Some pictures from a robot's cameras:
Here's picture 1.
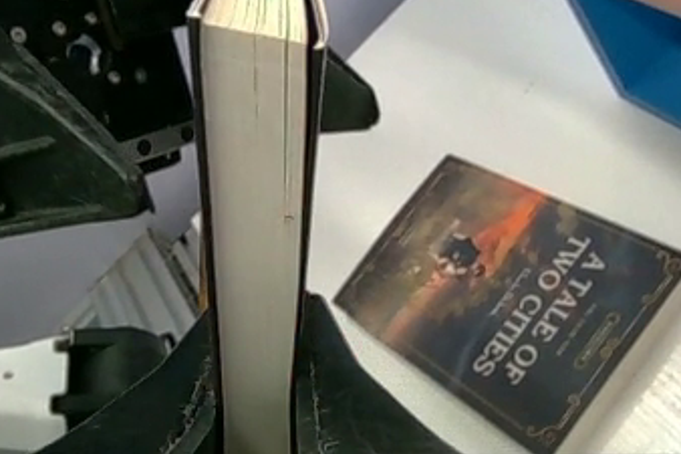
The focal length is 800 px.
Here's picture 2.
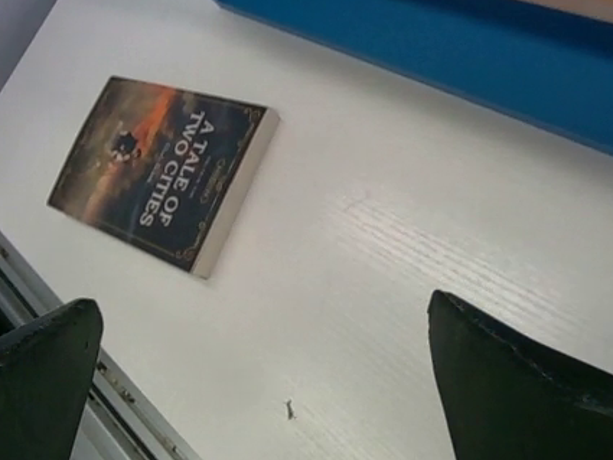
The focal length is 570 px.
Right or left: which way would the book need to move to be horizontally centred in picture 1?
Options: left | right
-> left
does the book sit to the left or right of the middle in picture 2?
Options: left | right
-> left
